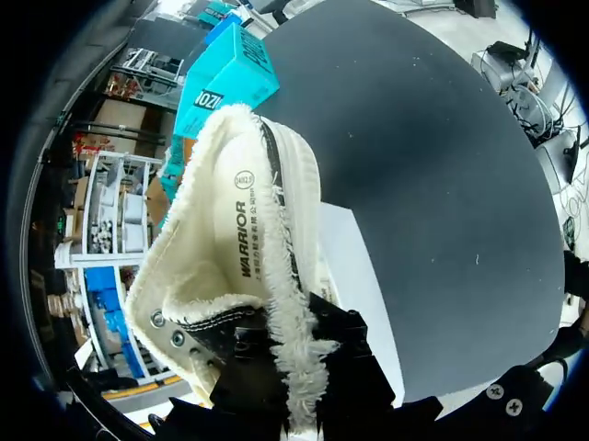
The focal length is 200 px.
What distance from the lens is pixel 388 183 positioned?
27.3cm

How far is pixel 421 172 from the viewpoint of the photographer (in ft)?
0.796

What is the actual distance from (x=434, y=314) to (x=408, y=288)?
65 millimetres

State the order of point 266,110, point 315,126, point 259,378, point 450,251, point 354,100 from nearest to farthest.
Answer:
point 259,378
point 450,251
point 354,100
point 315,126
point 266,110

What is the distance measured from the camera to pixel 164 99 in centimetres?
233.6

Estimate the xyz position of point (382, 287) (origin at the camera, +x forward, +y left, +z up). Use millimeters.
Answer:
(273, -127, -94)

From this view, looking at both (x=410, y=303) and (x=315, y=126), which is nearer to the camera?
(x=410, y=303)

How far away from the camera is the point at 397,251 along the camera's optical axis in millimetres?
265

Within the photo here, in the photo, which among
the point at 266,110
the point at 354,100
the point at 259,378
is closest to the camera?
the point at 259,378

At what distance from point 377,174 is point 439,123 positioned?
0.144 metres

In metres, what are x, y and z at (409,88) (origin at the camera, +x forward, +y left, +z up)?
(0.239, -0.193, 0.245)

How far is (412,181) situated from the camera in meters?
0.252

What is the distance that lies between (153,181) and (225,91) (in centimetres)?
148.2

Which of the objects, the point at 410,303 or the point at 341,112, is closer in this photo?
the point at 410,303

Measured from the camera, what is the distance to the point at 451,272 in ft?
0.701

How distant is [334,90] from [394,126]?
0.154 metres

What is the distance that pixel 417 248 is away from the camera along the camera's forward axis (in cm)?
24.7

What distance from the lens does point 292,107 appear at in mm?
383

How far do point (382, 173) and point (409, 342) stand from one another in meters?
0.279

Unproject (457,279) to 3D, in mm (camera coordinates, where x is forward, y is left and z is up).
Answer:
(206, -229, -78)

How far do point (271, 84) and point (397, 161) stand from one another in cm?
35.5

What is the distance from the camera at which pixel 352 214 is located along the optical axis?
0.300m

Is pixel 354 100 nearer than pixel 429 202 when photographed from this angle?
No
